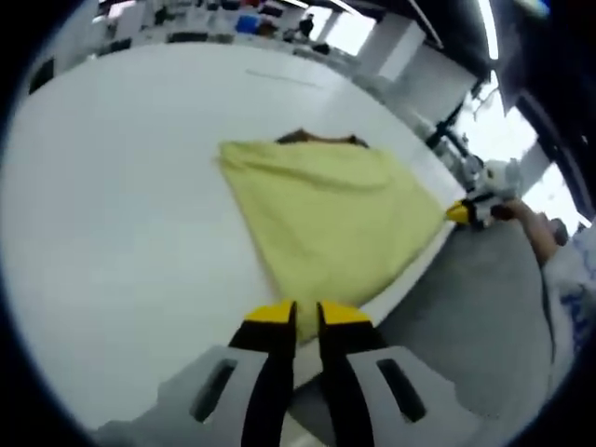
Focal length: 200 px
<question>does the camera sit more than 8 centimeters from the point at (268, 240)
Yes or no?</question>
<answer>yes</answer>
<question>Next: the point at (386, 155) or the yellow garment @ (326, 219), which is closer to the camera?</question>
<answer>the yellow garment @ (326, 219)</answer>
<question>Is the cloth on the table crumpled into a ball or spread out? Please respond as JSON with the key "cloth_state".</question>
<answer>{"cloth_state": "spread out"}</answer>
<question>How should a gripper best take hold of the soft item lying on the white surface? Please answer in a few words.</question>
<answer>Pinch an edge or corner gently.</answer>
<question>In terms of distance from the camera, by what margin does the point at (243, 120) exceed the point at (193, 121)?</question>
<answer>The point at (243, 120) is farther by 4.3 centimeters.</answer>
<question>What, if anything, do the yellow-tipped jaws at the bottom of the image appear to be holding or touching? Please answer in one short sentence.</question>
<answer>The jaws appear to be at the near edge of the yellow fabric, although it is unclear whether they are gripping it.</answer>
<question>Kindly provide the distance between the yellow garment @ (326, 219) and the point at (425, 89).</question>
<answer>That's roughly 518.6 centimeters.</answer>
